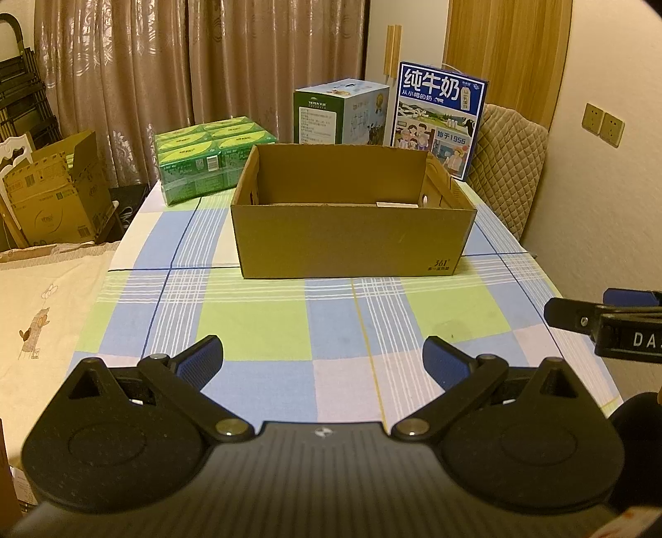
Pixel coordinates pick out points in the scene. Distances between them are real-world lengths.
The spot at pixel (208, 129) and the spot at pixel (313, 328) sit about 58.6cm from each other.
The depth of the spot at pixel (332, 267) is 44.7cm.
From the viewpoint of this photo, the spot at pixel (280, 133) is 152.1cm away.
The distance from the spot at pixel (248, 104) to the spot at pixel (332, 267) is 133.8cm.
In camera coordinates, the spot at pixel (313, 328) has a depth of 39.3cm.
In camera coordinates, the spot at pixel (248, 104) has a depth of 141.5cm.
The range from the camera to the spot at pixel (208, 129) is 68.9cm.
